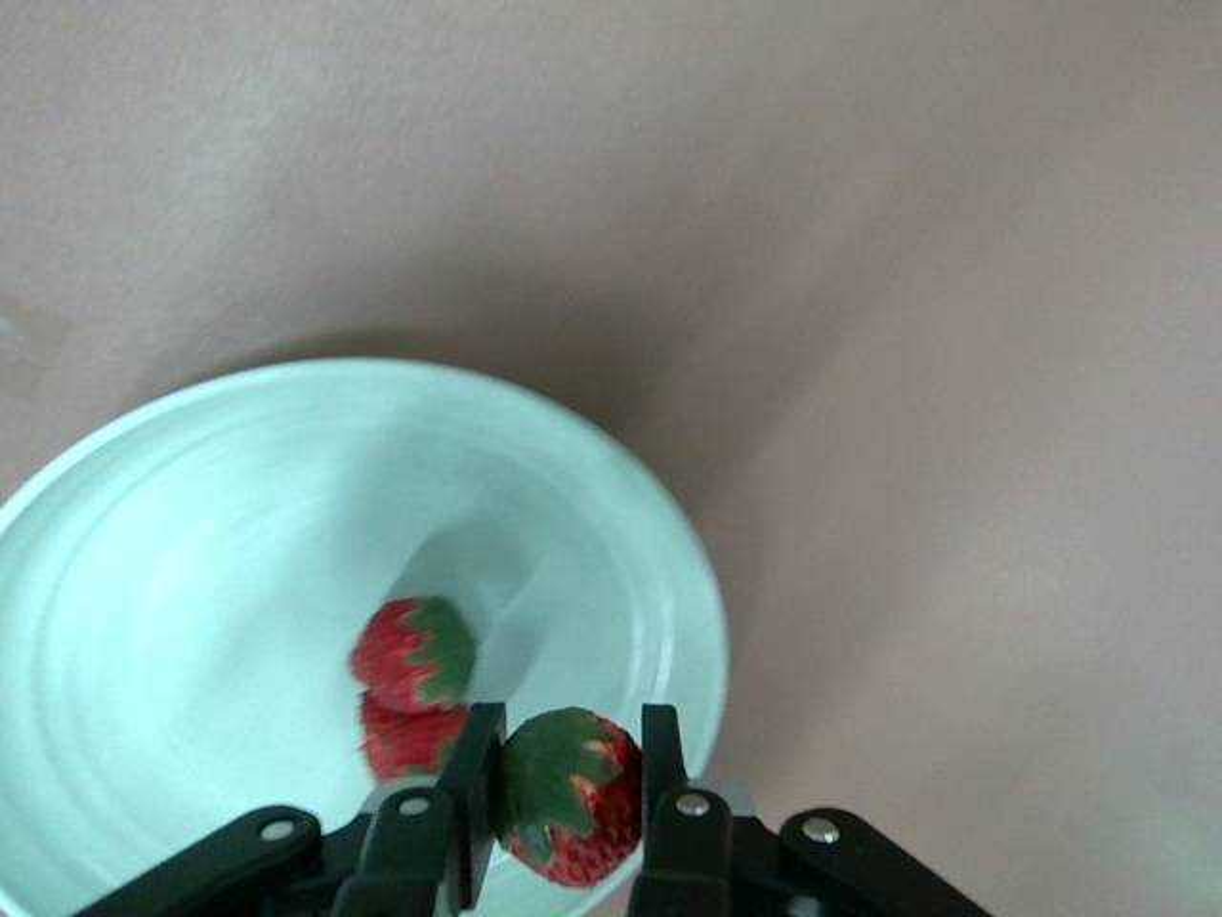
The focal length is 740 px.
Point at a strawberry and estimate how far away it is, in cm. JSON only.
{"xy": [413, 658], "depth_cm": 19.6}
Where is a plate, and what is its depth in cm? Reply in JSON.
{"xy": [201, 558], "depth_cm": 19.1}
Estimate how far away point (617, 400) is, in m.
0.213
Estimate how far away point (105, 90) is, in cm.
16.1
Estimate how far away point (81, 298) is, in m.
0.172
